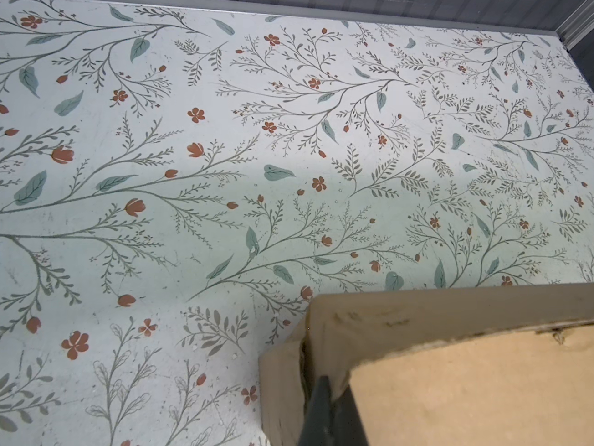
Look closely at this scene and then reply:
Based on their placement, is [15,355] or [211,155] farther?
[211,155]

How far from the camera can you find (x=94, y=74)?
12.68 inches

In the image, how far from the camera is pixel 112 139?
302mm

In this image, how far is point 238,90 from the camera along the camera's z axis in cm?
35.1

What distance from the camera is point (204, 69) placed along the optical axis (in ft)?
1.154

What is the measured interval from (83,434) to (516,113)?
61.5cm

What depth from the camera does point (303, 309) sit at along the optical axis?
0.281 metres

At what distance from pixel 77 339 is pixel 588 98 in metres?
0.804

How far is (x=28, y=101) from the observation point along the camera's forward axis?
0.299m

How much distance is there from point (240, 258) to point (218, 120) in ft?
0.467

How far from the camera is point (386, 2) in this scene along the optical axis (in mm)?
477

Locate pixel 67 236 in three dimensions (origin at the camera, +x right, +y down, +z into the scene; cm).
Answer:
(-18.0, 1.0, 26.6)

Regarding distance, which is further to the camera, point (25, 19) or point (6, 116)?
point (25, 19)

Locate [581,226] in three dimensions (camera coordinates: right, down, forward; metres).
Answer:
(0.404, 0.004, 0.391)

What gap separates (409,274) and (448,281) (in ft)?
0.158

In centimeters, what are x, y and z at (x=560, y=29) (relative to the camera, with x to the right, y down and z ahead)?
(57.7, -39.6, 60.4)

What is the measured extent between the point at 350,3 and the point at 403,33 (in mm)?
93

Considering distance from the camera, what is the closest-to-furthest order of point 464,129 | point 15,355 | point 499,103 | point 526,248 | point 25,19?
point 15,355, point 25,19, point 526,248, point 464,129, point 499,103

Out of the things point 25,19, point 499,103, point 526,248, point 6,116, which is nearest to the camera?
point 6,116

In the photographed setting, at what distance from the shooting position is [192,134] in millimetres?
320

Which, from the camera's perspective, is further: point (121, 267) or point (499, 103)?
point (499, 103)

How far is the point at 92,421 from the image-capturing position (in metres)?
0.227
